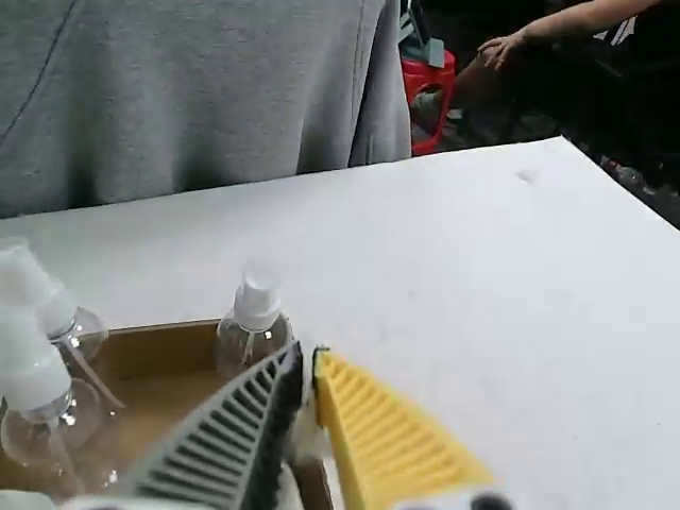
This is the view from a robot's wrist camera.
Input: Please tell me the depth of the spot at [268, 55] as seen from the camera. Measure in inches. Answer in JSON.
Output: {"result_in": 16.0}
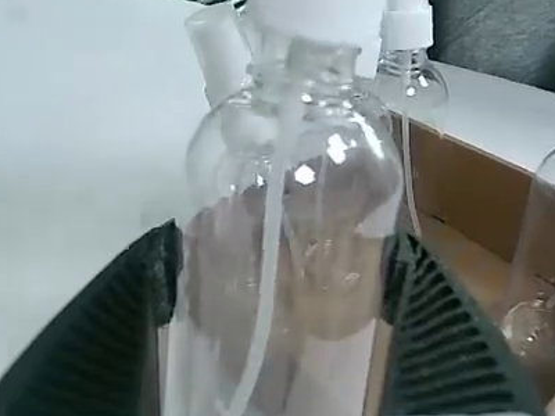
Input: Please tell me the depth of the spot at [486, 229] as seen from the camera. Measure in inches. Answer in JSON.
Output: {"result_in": 12.6}
